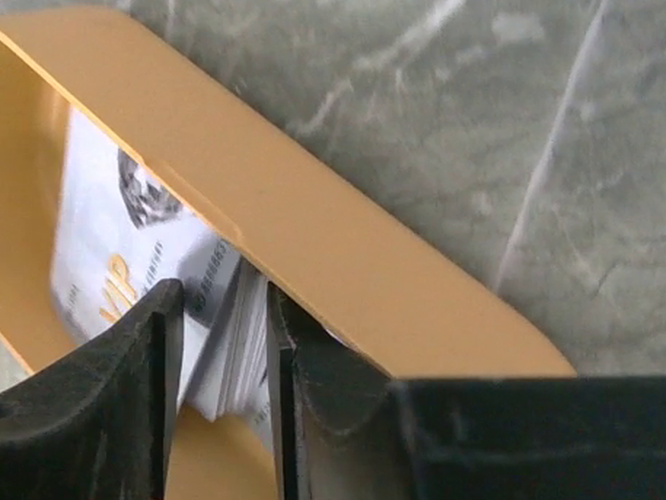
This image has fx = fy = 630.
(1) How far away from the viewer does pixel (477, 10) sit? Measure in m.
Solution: approximately 0.117 metres
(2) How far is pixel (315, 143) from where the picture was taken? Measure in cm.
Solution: approximately 14.7 centimetres
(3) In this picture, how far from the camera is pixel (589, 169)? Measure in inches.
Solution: approximately 4.6 inches
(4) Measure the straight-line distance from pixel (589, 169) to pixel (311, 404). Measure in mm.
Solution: approximately 70 millimetres
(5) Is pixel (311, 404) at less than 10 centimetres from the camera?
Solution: yes
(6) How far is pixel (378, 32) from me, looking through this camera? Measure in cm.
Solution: approximately 12.8 centimetres
